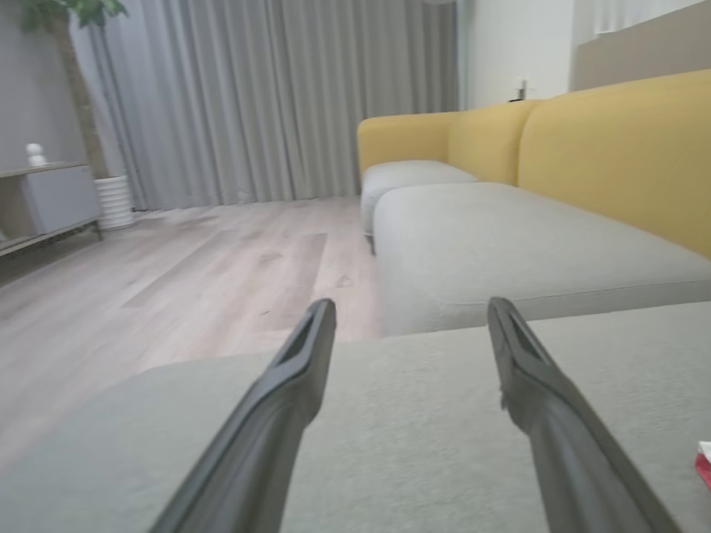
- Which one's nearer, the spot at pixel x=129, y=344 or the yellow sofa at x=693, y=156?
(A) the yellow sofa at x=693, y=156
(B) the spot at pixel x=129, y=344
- A
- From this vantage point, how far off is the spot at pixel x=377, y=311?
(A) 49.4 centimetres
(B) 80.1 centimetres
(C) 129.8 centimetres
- C
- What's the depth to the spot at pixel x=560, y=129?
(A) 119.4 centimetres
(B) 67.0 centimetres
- A
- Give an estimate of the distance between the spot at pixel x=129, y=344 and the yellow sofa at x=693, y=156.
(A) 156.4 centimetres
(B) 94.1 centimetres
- A
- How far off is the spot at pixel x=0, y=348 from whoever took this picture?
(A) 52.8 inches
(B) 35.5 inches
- A
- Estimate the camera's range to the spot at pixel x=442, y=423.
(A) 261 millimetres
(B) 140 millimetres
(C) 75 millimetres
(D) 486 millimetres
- A
